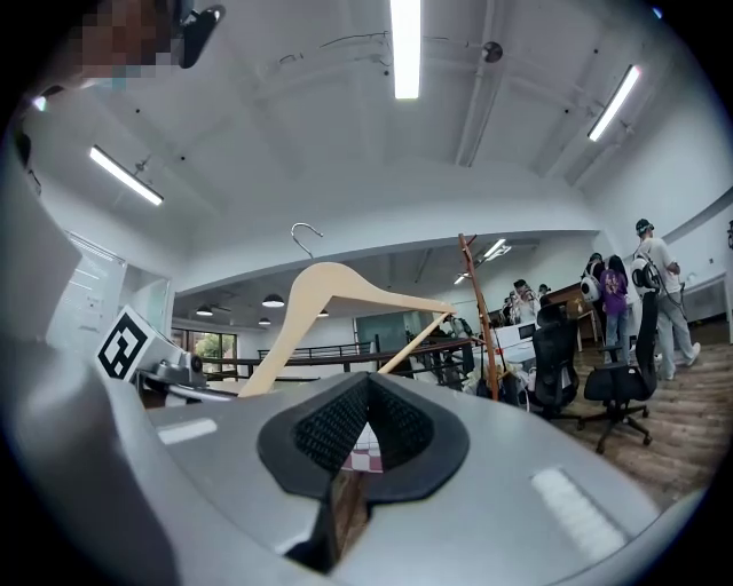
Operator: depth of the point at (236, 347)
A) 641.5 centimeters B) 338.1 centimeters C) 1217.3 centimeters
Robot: A) 641.5 centimeters
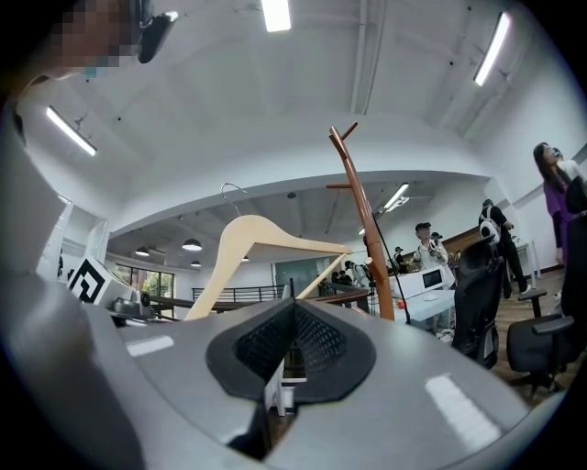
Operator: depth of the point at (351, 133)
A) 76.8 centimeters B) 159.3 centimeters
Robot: B) 159.3 centimeters
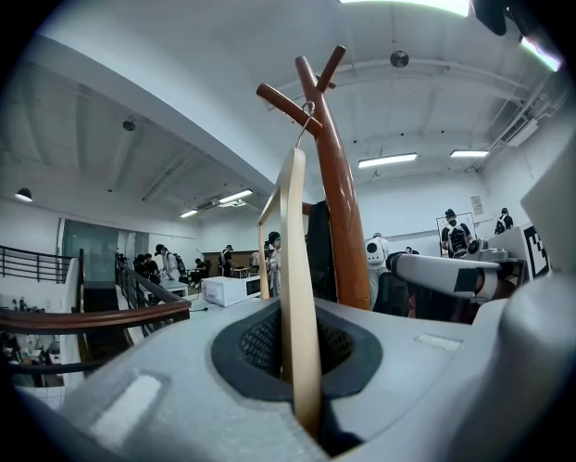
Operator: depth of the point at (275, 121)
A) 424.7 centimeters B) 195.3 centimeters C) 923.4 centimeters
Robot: B) 195.3 centimeters
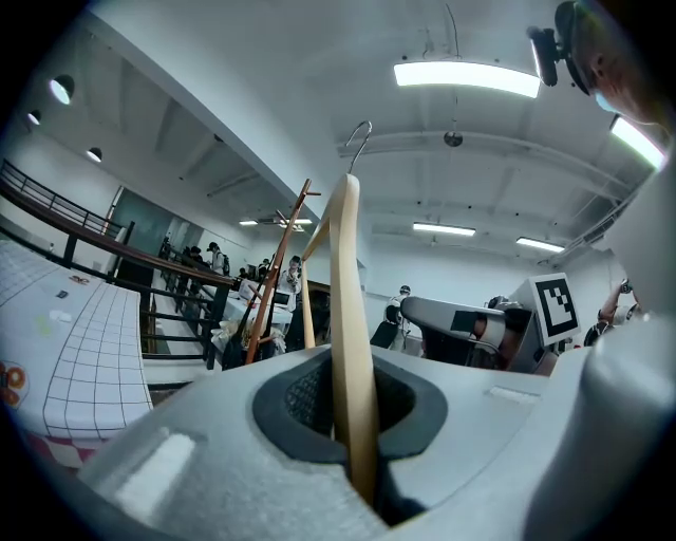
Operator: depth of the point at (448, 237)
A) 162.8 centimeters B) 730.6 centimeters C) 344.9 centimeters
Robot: C) 344.9 centimeters
